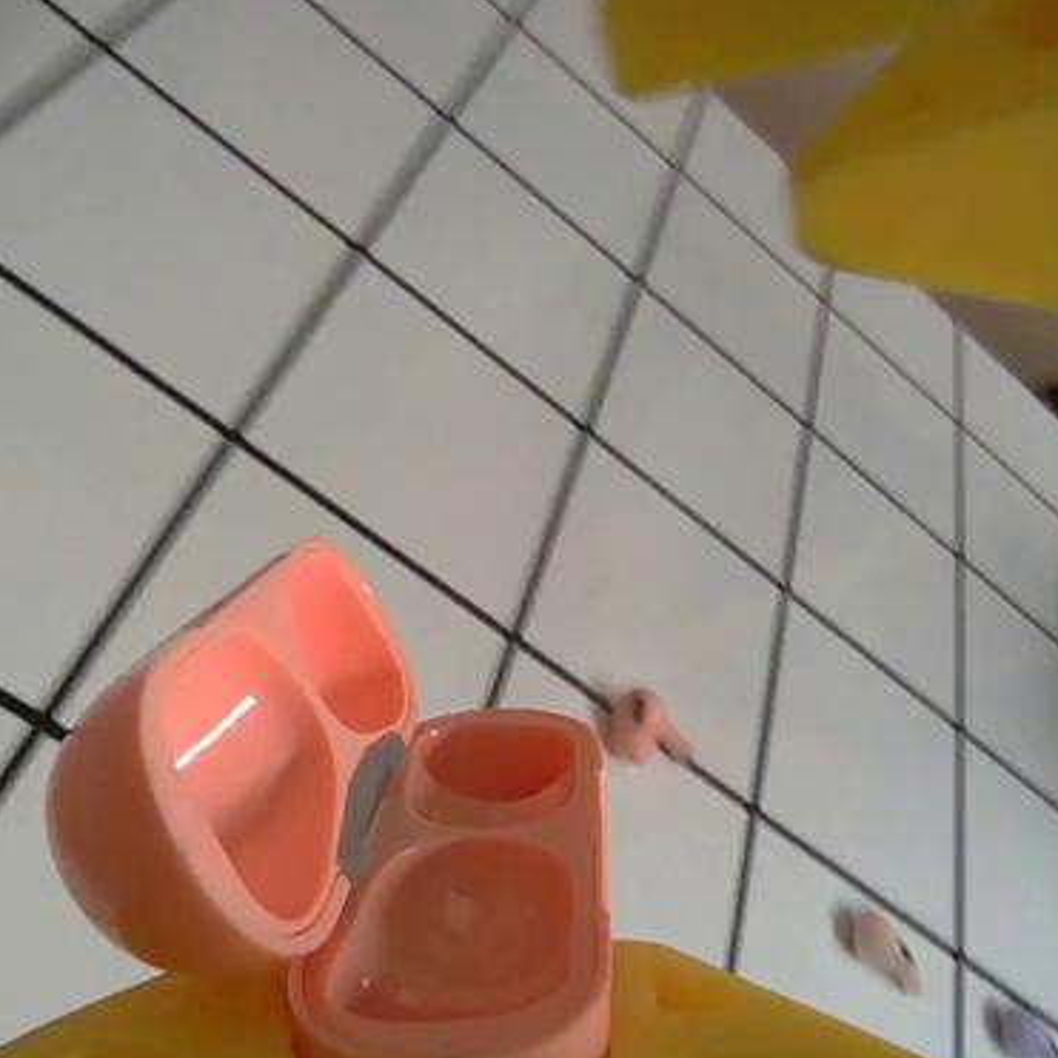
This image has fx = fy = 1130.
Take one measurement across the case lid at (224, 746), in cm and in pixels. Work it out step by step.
True size: about 2.2 cm
Opposite edges: (154, 654), (343, 901)
Size in pixels = sqrt((343 - 154)^2 + (901 - 654)^2) = 311 px
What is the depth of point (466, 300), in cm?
39.3
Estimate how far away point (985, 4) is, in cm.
11.4
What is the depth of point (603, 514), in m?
0.384
